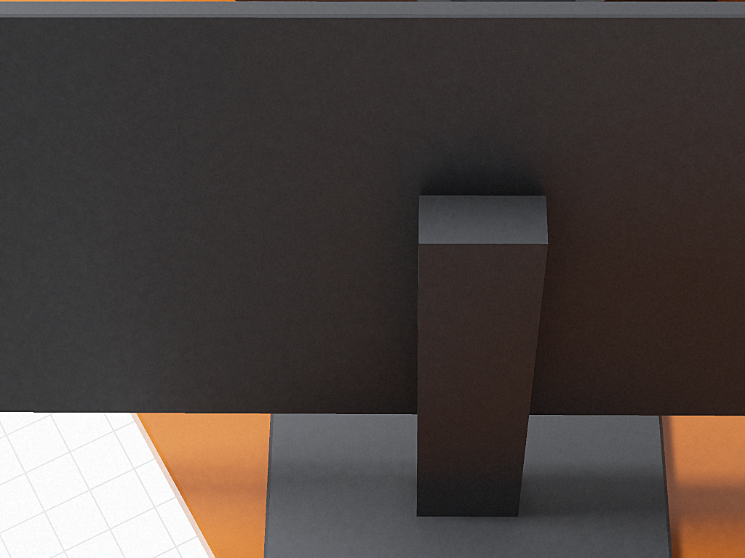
Q: Depth difference? point (x=603, y=476) vs. point (x=148, y=293). Measure in centimeters.
A: 15.1 cm.
Q: Depth of point (x=421, y=432) from the viewer (centimeters)?
A: 96.8 cm.
Q: Could you estimate how far point (x=119, y=266) is from the camera (centimeters)?
A: 89.1 cm.
